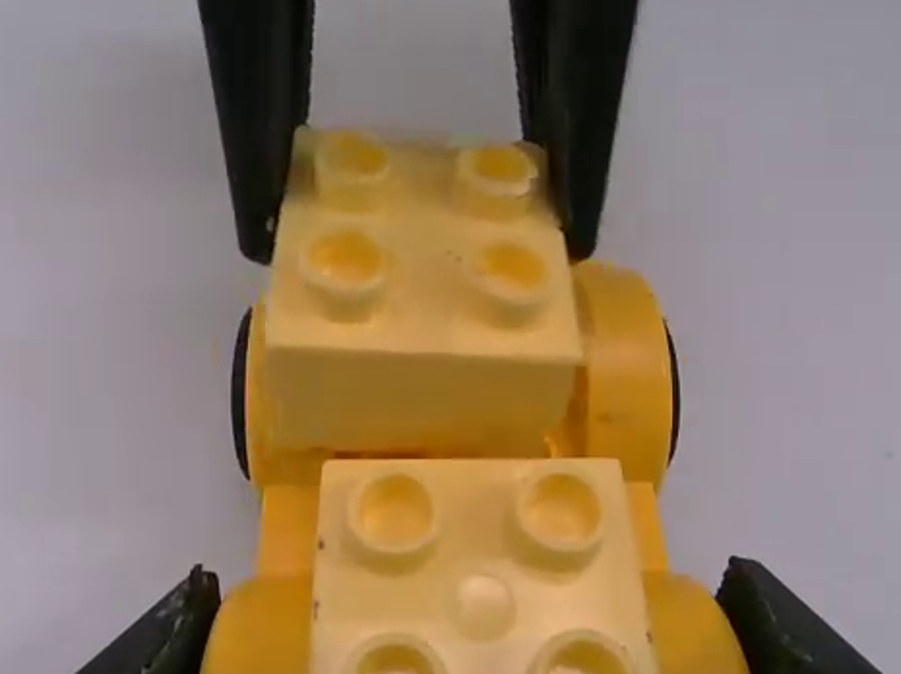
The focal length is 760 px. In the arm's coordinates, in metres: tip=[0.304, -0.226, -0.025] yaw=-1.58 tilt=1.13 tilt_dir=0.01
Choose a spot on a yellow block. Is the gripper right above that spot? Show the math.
Yellow block: at (415, 394)
Going straight down, the gripper lands at: (441, 616)
Offset right in the picture: about -0.002 m
Offset up in the picture: about 0.014 m
Picture right, in the arm's axes = (cos(yaw), sin(yaw)) = (cos(-1.58), sin(-1.58)) = (-0.009, -1.000)
Picture up, in the arm's axes = (-sin(yaw), cos(yaw)) = (1.000, -0.009)
Move = offset right * picture right + offset up * picture up = -0.002 * (-0.009, -1.000) + 0.014 * (1.000, -0.009) = (0.014, 0.002) m
Goal = tip + move = (0.304, -0.226) + (0.014, 0.002) = (0.318, -0.224) m
Length of the move = sqrt(0.014^2 + 0.002^2) = 0.014 m
Lined up (within 0.02 m)? 0.014 < 0.02, so yes
